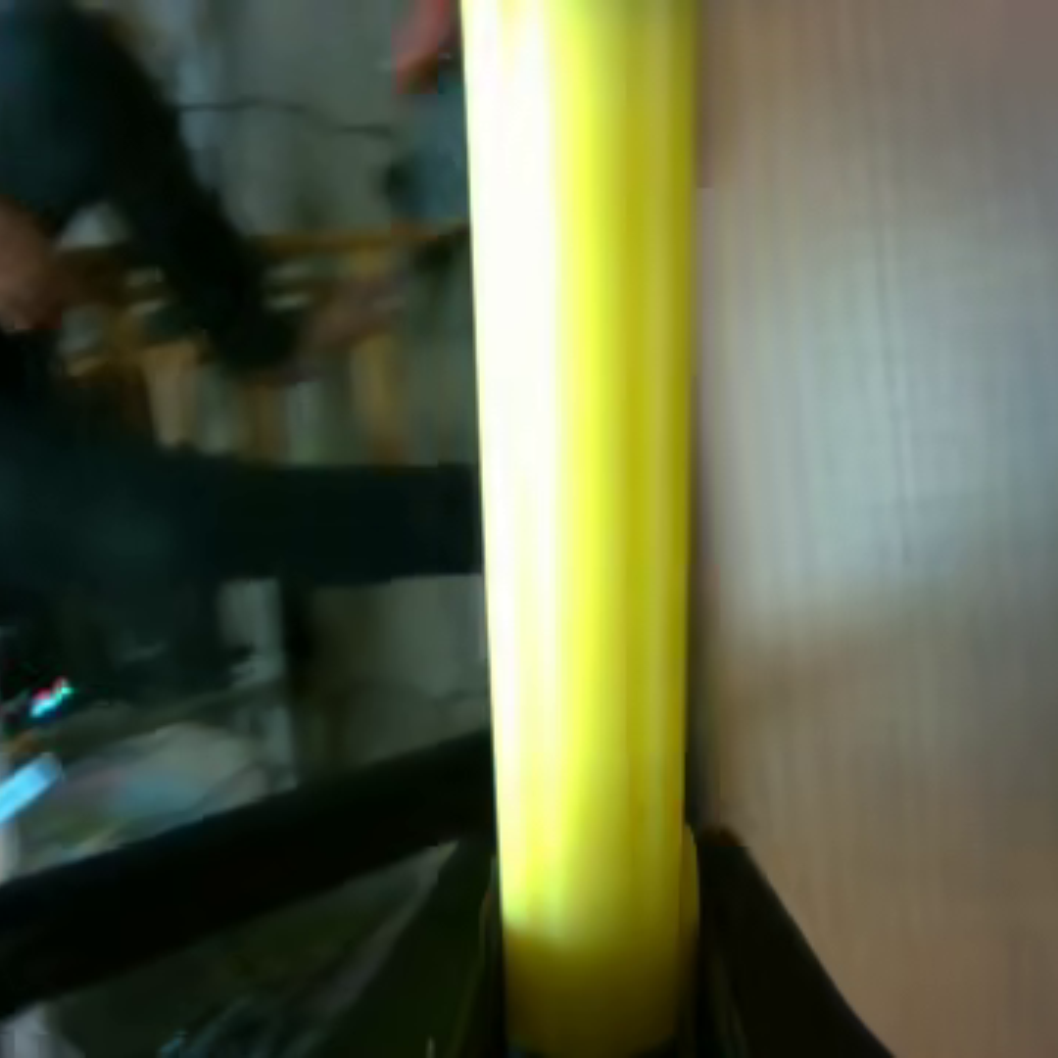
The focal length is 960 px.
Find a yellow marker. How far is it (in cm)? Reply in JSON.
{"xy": [583, 77], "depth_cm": 5.9}
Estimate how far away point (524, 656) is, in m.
0.068
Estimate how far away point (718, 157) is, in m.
0.250
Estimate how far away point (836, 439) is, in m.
0.231
